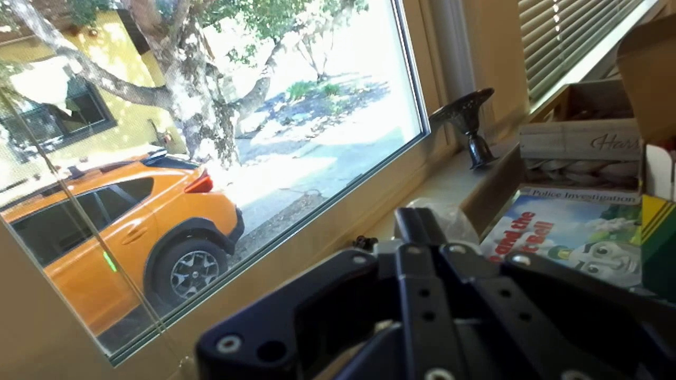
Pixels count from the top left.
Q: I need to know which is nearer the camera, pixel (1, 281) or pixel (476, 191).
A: pixel (1, 281)
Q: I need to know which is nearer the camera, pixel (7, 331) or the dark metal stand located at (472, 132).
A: pixel (7, 331)
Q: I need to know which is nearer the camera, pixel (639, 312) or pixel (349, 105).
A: pixel (639, 312)
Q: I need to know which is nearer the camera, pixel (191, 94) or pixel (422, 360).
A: pixel (422, 360)
